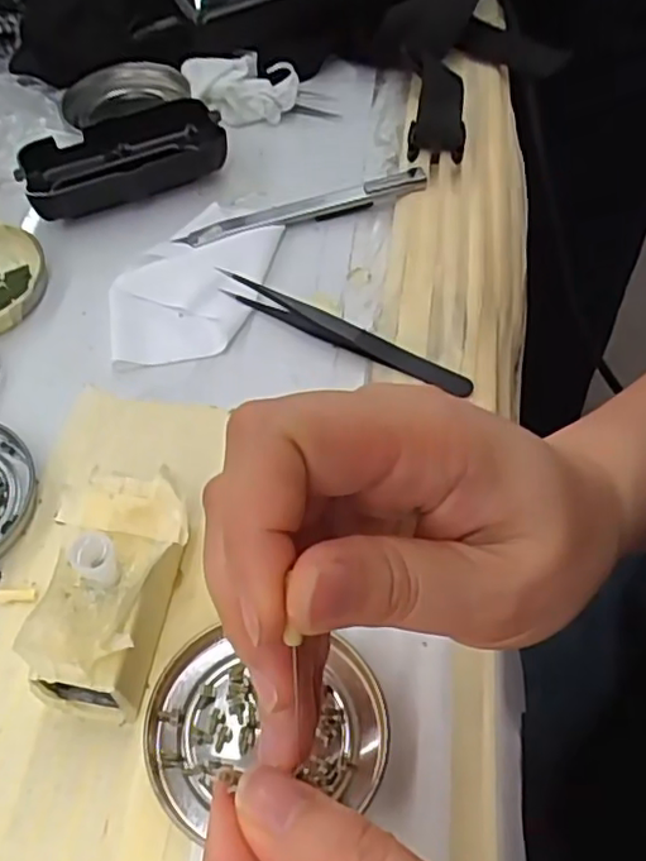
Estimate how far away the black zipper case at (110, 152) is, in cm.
40.0
